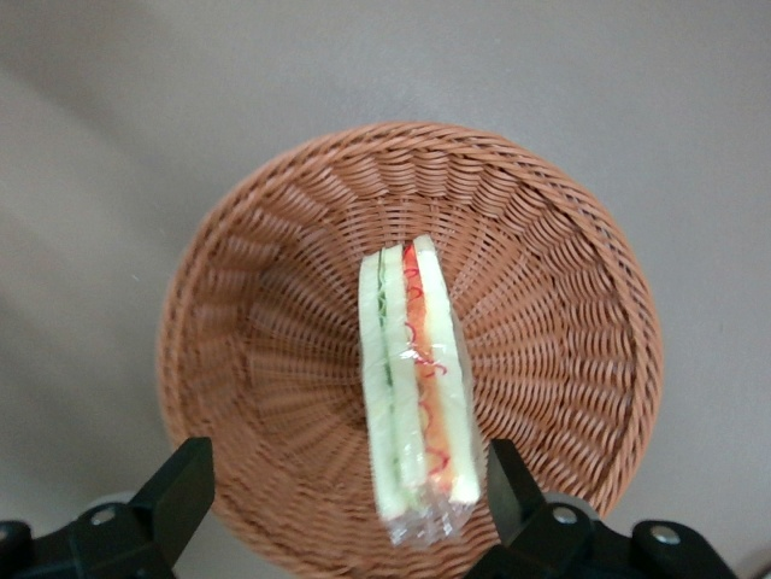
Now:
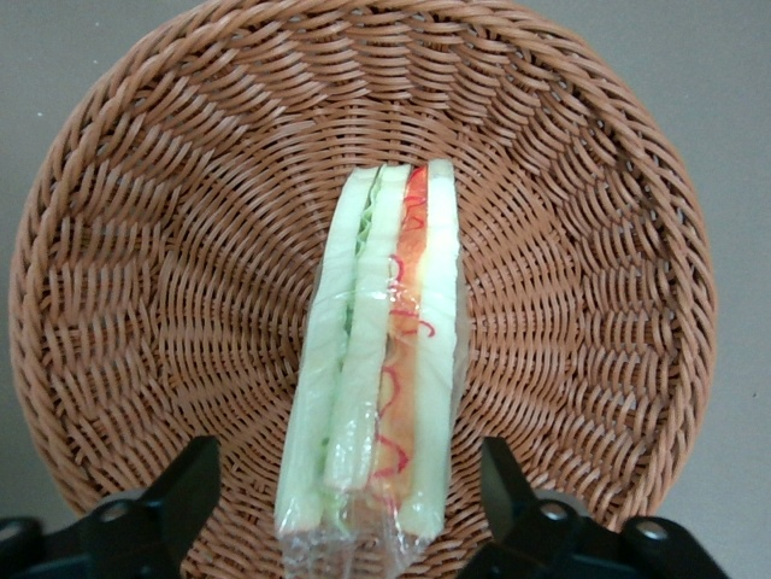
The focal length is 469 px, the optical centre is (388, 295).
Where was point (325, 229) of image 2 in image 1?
[354, 299]
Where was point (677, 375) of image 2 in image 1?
[636, 343]
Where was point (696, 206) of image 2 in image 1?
[614, 222]
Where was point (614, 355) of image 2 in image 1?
[592, 335]
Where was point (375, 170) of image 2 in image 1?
[377, 255]
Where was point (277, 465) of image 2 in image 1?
[366, 476]
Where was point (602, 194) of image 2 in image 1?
[547, 225]
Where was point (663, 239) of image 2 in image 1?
[598, 249]
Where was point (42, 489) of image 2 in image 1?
[205, 533]
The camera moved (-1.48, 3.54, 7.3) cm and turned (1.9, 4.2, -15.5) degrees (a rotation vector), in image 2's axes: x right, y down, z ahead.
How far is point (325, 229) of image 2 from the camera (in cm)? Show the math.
In image 1: (354, 299)
Lens distortion: small
With the camera's turn undone = (354, 299) rotated by (-1.9, -4.2, 15.5) degrees = (318, 301)
Parallax in y = 301 - 229 = 72 px
Pixels from centre = 301 - 295 = 6 px
Depth = (focal length × move down - pixels from centre × move ahead) / parallax = (469 × 3.54 - 6 × 7.3) / 72 = (1660.26 - 43.8) / 72 = 1616.46 / 72 = 22.5 cm
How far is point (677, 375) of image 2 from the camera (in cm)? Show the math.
In image 1: (636, 343)
Lens distortion: small
With the camera's turn undone = (636, 343) rotated by (-1.9, -4.2, 15.5) degrees = (572, 415)
Parallax in x = 572 - 677 = -105 px
Pixels from centre = 572 - 388 = 184 px
Depth = (focal length × move right - pixels from centre × move ahead) / parallax = (469 × (-1.48) - 184 × 7.3) / (-105) = (-694.12 - 1343.2) / (-105) = -2037.32 / (-105) = 19.4 cm
